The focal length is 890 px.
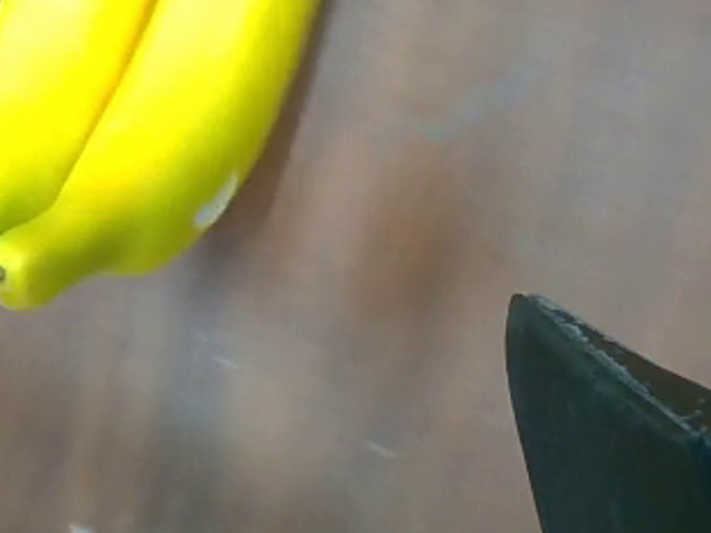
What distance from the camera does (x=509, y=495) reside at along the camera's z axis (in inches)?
9.57

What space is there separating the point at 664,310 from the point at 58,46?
6.30 inches

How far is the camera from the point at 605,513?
0.358ft

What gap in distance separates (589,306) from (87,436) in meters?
0.14

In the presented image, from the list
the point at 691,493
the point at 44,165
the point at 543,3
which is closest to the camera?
the point at 691,493

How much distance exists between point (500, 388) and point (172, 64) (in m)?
0.12

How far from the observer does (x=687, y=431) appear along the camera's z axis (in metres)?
0.09

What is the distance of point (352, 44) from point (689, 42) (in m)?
0.08

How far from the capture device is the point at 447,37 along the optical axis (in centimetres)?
22.2

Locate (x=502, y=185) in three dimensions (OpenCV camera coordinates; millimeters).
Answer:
(37, -21, 228)

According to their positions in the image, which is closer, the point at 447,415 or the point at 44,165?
the point at 44,165

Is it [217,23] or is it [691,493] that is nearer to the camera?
[691,493]

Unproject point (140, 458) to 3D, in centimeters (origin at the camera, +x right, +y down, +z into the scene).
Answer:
(-6.0, 5.3, 24.8)

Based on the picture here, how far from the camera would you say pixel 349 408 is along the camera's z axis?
9.51 inches

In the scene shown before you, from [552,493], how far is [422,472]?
0.383 ft

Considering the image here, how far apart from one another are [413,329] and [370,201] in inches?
1.38

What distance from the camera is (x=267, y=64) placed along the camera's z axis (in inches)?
7.63

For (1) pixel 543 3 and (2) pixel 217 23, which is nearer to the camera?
(2) pixel 217 23

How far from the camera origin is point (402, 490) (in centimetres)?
24.5

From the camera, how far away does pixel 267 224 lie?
0.767ft

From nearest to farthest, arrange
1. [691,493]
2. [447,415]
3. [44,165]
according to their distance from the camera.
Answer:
[691,493] → [44,165] → [447,415]

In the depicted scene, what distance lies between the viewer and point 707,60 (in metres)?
0.22

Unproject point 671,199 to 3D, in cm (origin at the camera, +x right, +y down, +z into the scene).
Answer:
(7.8, -1.7, 22.6)
